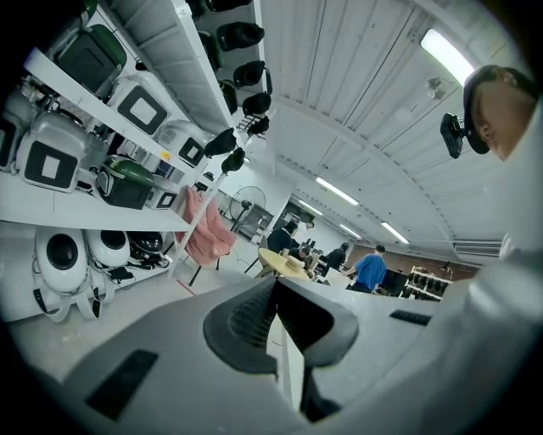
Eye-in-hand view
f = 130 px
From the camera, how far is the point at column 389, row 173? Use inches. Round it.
64
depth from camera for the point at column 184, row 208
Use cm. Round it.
122
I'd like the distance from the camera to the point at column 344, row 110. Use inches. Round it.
56
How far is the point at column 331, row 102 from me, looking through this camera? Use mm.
1411
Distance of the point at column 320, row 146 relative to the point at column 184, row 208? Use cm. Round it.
272
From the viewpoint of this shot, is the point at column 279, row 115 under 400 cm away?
yes
